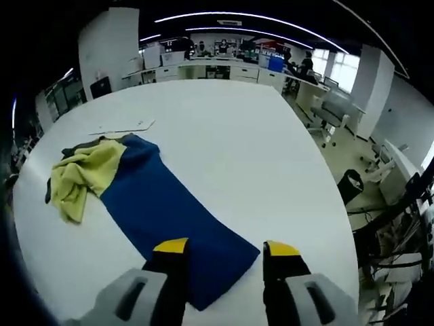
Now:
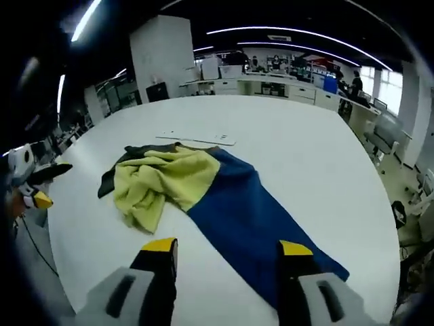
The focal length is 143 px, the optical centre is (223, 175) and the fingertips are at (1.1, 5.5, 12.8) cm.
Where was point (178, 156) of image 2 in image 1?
[95, 148]
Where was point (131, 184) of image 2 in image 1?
[59, 182]
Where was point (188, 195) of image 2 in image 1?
[101, 182]
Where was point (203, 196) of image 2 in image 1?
[112, 181]
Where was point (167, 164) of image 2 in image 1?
[86, 158]
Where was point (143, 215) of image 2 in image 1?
[71, 208]
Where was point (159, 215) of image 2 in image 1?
[83, 206]
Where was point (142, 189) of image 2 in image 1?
[68, 184]
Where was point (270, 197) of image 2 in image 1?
[169, 173]
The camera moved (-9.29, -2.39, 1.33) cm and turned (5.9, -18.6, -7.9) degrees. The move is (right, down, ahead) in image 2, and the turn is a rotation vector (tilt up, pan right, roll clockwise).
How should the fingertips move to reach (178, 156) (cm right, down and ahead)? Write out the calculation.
In image 1: (95, 148)
Lens distortion: too large to triangulate
Depth: about 27.3 cm
Right of the camera: about -8.9 cm
Down from the camera: about -3.7 cm
Offset = (right, down, depth) - fingertips = (-8.9, -3.7, 27.3) - (1.1, 5.5, 12.8) = (-10.0, -9.2, 14.5) cm
If I closed now, would that point be between the fingertips? no
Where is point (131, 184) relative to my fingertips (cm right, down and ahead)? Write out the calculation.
In image 1: (59, 182)
Lens distortion: too large to triangulate
Depth: about 21.9 cm
Right of the camera: about -16.6 cm
Down from the camera: about 1.7 cm
Offset = (right, down, depth) - fingertips = (-16.6, 1.7, 21.9) - (1.1, 5.5, 12.8) = (-17.7, -3.8, 9.1) cm
If I closed now, would that point be between the fingertips? no
